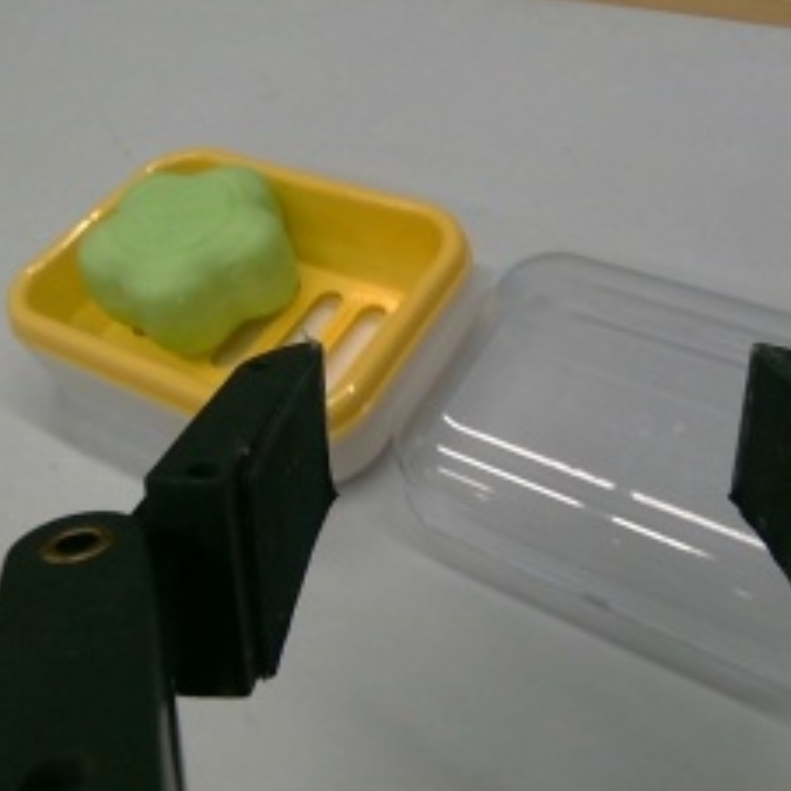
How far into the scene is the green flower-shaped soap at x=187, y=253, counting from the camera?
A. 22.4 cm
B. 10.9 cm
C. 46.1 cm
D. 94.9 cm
A
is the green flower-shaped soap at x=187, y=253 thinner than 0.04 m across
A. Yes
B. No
B
